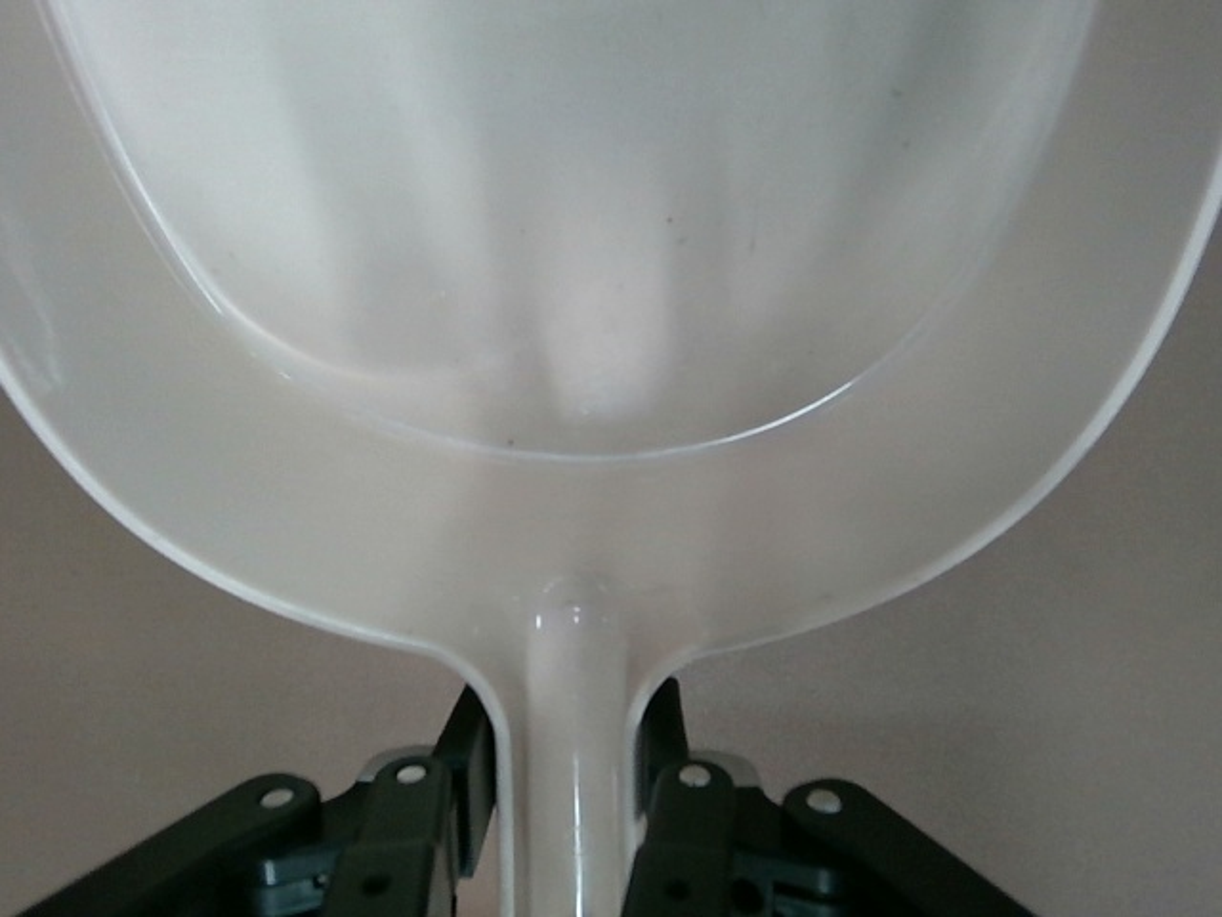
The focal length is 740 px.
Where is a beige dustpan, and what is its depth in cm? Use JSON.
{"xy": [573, 289], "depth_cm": 16.8}
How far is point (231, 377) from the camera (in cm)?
16.5
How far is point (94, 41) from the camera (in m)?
0.148
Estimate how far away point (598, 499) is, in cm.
17.2
